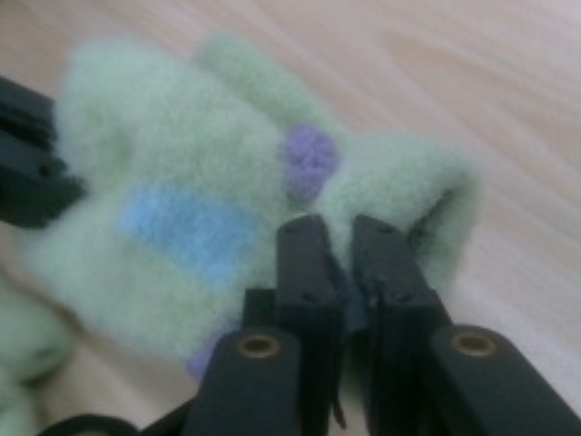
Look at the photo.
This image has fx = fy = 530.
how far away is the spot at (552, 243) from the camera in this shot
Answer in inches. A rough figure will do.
approx. 5 inches
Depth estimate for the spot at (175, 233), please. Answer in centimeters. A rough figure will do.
approx. 10 centimeters
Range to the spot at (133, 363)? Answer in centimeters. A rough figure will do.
approx. 14 centimeters
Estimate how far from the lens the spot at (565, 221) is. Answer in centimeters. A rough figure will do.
approx. 14 centimeters
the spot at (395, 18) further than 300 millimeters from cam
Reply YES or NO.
NO
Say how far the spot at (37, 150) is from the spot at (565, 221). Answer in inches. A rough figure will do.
approx. 5 inches
